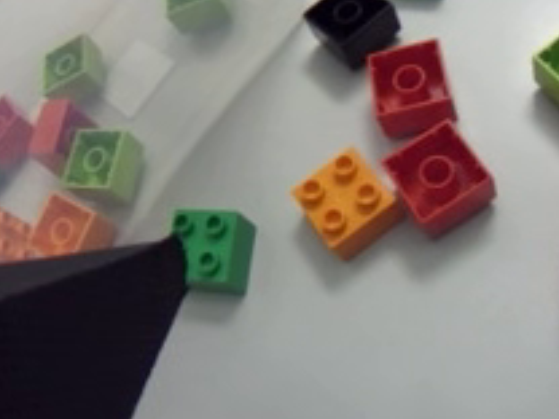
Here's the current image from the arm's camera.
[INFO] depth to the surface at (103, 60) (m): 0.220
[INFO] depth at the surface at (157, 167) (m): 0.282
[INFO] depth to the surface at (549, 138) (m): 0.229
